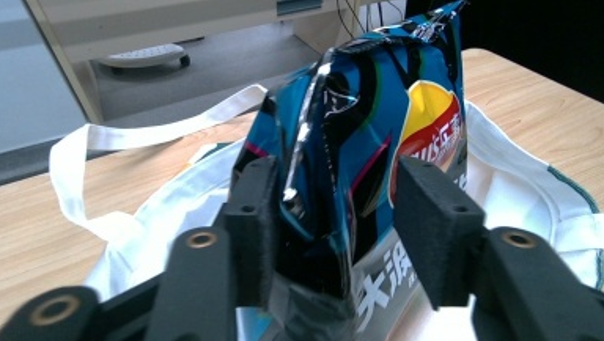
Input: Where in the image do you see a tote bag, and how far from the camera (in inches)?
Output: (519, 187), 10.1 inches
Input: Which is at less depth: the spot at pixel (565, 209) or the spot at pixel (104, 315)?
Output: spot at pixel (104, 315)
